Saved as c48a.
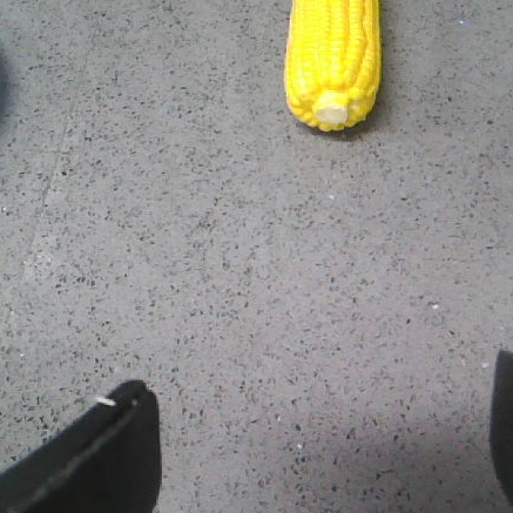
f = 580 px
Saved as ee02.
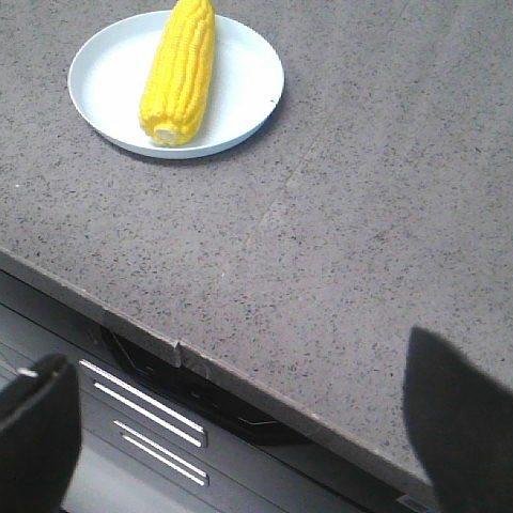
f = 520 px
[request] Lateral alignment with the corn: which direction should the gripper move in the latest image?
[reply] left
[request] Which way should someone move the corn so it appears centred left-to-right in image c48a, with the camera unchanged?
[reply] left
